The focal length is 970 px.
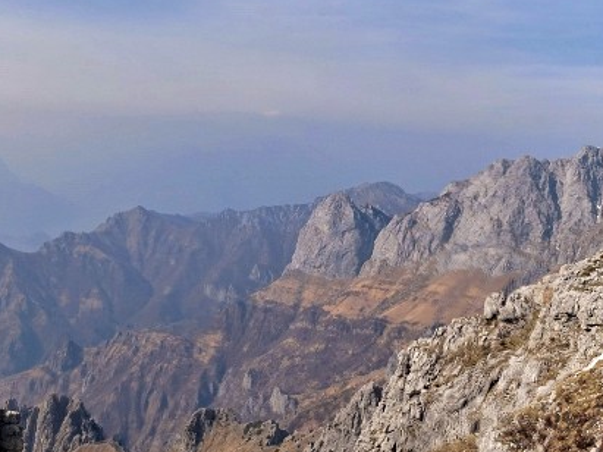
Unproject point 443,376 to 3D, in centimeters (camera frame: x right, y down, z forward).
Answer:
(907, 1033, 7143)

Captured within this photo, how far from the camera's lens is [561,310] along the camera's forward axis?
5788 centimetres

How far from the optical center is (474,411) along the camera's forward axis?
57.7 meters

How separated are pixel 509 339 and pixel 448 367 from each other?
24.9ft

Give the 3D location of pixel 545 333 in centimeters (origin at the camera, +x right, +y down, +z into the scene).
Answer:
(1261, 592, 5848)

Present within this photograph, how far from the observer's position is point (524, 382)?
53443 millimetres

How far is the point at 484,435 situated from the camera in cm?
4708

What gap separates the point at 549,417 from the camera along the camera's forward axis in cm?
4011

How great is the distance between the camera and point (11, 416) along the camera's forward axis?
6985cm

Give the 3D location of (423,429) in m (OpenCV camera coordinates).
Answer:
(7.09, 12.84, 65.34)

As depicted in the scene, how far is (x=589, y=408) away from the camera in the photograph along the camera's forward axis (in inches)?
1508

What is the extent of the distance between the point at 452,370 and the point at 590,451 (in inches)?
1392

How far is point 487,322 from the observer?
7309cm

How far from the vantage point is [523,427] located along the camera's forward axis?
40805mm

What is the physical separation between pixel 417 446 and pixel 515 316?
35.2 feet
